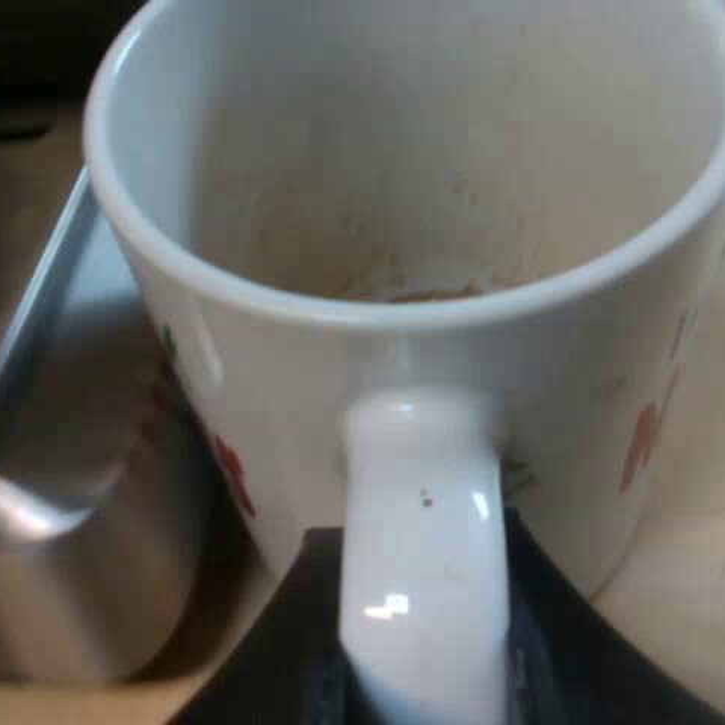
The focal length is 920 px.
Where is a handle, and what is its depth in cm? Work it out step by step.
Location: (419, 514)
Edges: (342, 555), (506, 555)
Apparent size = 506 - 342 = 164 px
Real size ≈ 1.6 cm
Depth = focal length × real size / apparent size = 920 × 1.6 / 164 = 9.0 cm
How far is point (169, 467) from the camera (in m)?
0.16
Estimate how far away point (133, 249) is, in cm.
10.8
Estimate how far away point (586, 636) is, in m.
0.08
